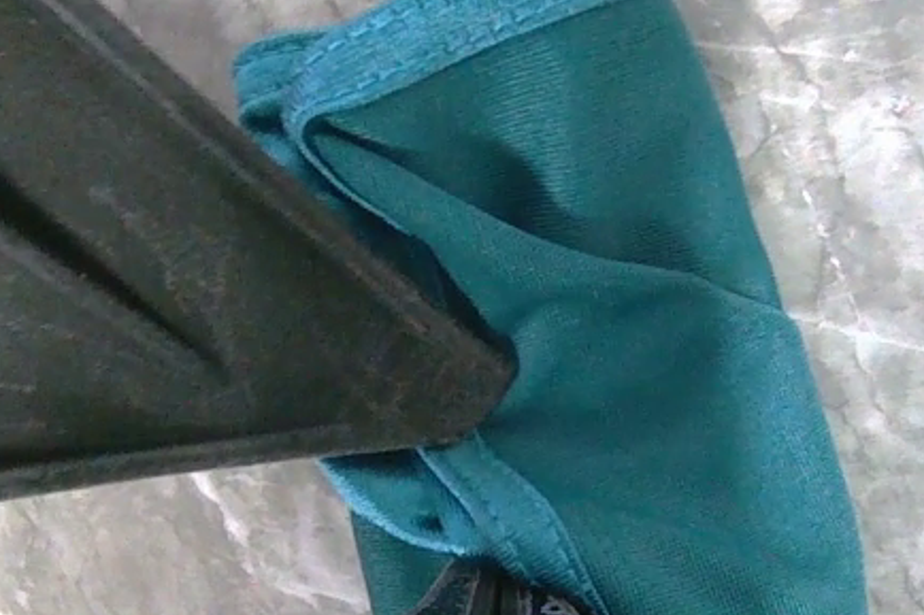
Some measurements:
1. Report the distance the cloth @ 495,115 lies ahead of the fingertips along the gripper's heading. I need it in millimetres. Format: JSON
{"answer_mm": 35}
